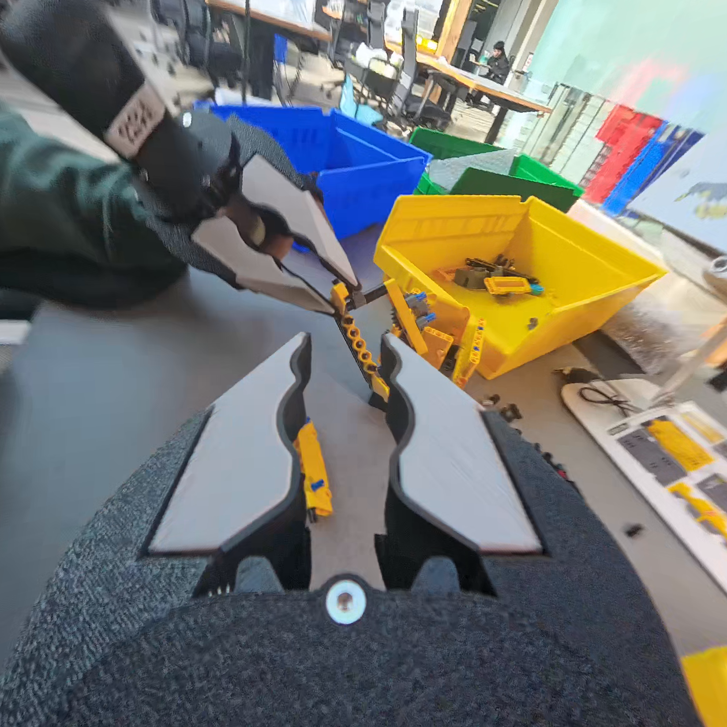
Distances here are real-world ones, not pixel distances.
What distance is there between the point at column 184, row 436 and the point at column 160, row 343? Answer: About 251 millimetres
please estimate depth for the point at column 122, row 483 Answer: About 210 millimetres
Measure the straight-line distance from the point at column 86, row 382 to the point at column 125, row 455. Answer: About 73 millimetres
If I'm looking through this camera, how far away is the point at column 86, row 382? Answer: About 251 millimetres
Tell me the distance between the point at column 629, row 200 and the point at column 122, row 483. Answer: About 5397 millimetres
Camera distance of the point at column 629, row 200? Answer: About 4181 millimetres
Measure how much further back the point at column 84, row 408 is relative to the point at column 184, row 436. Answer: About 154 millimetres
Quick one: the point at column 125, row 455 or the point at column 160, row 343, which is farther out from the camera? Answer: The point at column 160, row 343
